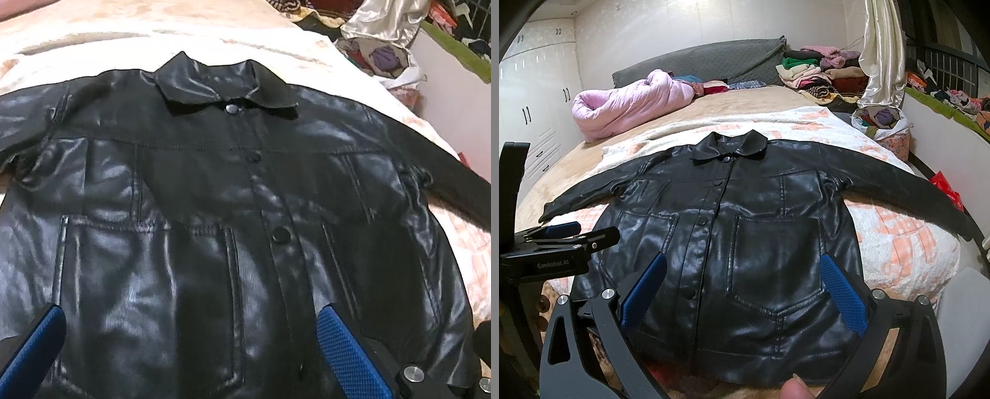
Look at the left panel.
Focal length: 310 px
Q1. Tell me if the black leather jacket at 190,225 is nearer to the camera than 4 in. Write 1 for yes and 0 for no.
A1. 0

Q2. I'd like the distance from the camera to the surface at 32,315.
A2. 15.1 cm

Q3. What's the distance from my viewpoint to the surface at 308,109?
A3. 42.5 cm

